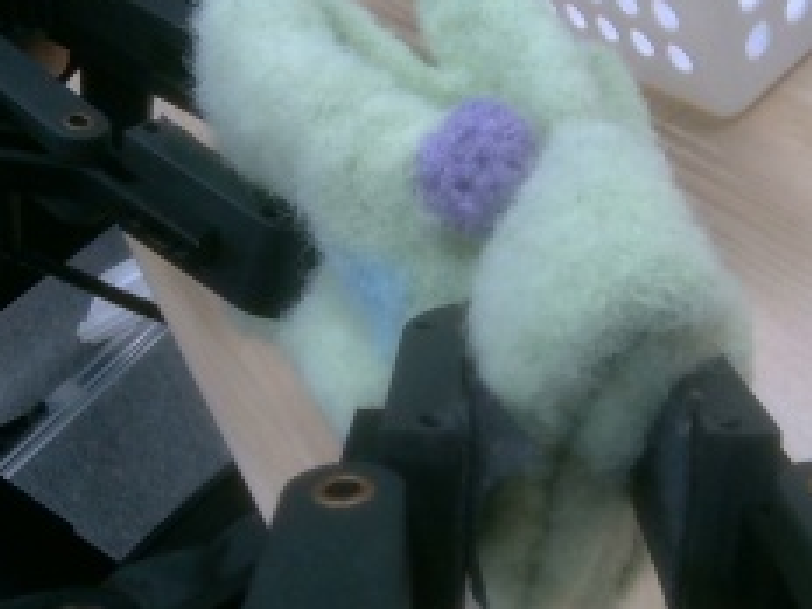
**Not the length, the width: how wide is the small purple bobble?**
0.012 m

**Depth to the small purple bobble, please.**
0.089 m

